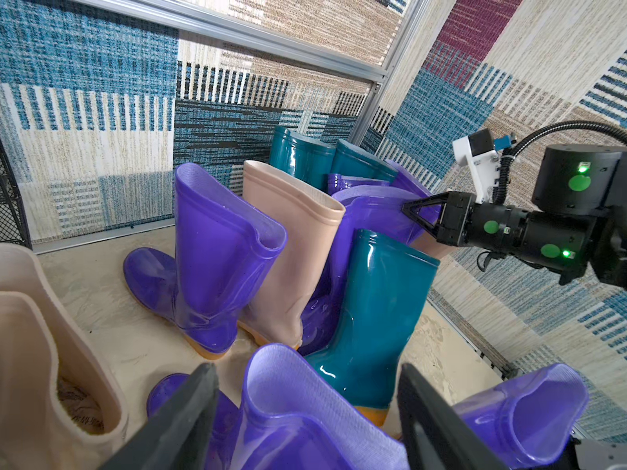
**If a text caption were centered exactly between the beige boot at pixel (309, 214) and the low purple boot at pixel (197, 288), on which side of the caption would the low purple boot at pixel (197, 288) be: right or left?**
left

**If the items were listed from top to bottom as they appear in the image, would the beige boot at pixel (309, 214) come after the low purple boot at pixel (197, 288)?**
no

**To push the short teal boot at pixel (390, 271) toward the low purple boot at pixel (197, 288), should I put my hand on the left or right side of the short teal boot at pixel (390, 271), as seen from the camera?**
right

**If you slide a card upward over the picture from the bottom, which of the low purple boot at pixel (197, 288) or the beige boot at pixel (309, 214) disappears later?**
the beige boot

